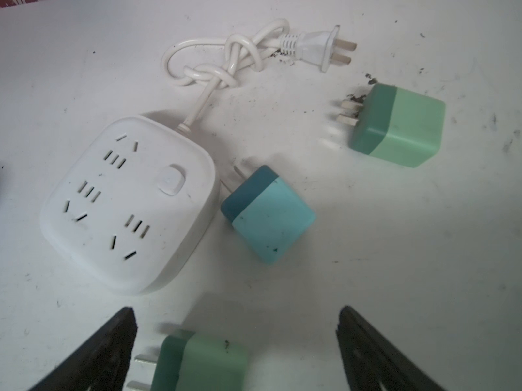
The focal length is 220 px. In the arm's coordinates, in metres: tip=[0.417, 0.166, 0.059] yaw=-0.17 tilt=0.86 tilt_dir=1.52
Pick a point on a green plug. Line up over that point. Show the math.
Green plug: pixel (206, 362)
Spot straight below the gripper: (245, 307)
Gap right in the image ≈ -0.018 m
Gap up in the image ≈ -0.021 m
Image right, in the arm's axes = (cos(yaw), sin(yaw)) = (cos(-0.17), sin(-0.17)) = (0.986, -0.169)
Image up, in the arm's axes = (-sin(yaw), cos(yaw)) = (0.169, 0.986)
Move = gap right * image right + gap up * image up = -0.018 * (0.986, -0.169) + (-0.021) * (0.169, 0.986) = (-0.021, -0.018) m
Target = tip + move = (0.417, 0.166) + (-0.021, -0.018) = (0.396, 0.148) m
Distance to move = sqrt((-0.021)^2 + (-0.018)^2) = 0.028 m
Lined up already (within 0.02 m)? 0.028 >= 0.02, so no
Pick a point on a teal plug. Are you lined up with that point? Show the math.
Teal plug: pixel (266, 214)
Spot straight below the gripper: (245, 307)
Gap right in the image ≈ 0.016 m
Gap up in the image ≈ 0.047 m
Image right, in the arm's axes = (cos(yaw), sin(yaw)) = (cos(-0.17), sin(-0.17)) = (0.986, -0.169)
Image up, in the arm's axes = (-sin(yaw), cos(yaw)) = (0.169, 0.986)
Move = gap right * image right + gap up * image up = 0.016 * (0.986, -0.169) + 0.047 * (0.169, 0.986) = (0.024, 0.044) m
Target = tip + move = (0.417, 0.166) + (0.024, 0.044) = (0.441, 0.210) m
Distance to move = sqrt(0.024^2 + 0.044^2) = 0.050 m
Lined up (within 0.02 m)? 0.050 >= 0.02, so no
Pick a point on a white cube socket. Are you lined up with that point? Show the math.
White cube socket: pixel (127, 202)
Spot straight below the gripper: (245, 307)
Gap right in the image ≈ -0.068 m
Gap up in the image ≈ 0.056 m
Image right, in the arm's axes = (cos(yaw), sin(yaw)) = (cos(-0.17), sin(-0.17)) = (0.986, -0.169)
Image up, in the arm's axes = (-sin(yaw), cos(yaw)) = (0.169, 0.986)
Move = gap right * image right + gap up * image up = -0.068 * (0.986, -0.169) + 0.056 * (0.169, 0.986) = (-0.058, 0.067) m
Target = tip + move = (0.417, 0.166) + (-0.058, 0.067) = (0.359, 0.233) m
Distance to move = sqrt((-0.058)^2 + 0.067^2) = 0.089 m
Lined up (within 0.02 m)? 0.089 >= 0.02, so no
